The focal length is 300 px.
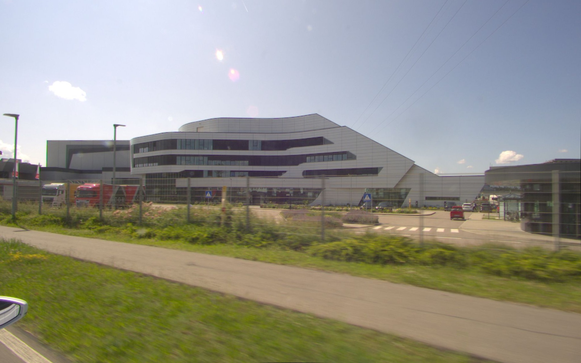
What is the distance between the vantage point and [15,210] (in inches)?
582

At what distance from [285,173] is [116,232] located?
68.8m

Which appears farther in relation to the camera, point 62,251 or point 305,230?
point 305,230

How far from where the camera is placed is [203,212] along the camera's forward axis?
1062 cm

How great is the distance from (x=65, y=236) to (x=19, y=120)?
8.86 metres

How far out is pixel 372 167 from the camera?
67.6 m

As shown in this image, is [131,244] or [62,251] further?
[131,244]

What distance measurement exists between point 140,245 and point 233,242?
2.68 metres

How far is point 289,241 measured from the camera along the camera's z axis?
8610 mm

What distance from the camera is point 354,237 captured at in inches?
308

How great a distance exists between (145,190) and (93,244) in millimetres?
3271

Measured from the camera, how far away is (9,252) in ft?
21.9

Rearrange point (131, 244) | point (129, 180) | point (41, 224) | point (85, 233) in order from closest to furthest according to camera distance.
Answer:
point (131, 244) → point (85, 233) → point (129, 180) → point (41, 224)

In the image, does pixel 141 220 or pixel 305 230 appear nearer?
pixel 305 230

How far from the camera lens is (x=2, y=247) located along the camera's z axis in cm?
719

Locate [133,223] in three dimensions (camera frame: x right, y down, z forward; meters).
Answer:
(-6.21, 1.38, 11.75)

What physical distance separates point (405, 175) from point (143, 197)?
6181 cm

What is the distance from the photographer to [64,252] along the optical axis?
671 cm

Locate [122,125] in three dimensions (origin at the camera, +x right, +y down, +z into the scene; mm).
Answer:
(-9272, -3270, 16309)

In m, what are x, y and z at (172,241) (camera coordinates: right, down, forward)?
(-3.73, 1.66, 9.35)

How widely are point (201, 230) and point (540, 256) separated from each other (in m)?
8.86

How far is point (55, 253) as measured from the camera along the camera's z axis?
6.95 metres

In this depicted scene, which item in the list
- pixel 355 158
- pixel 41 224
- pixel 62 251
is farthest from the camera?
pixel 355 158
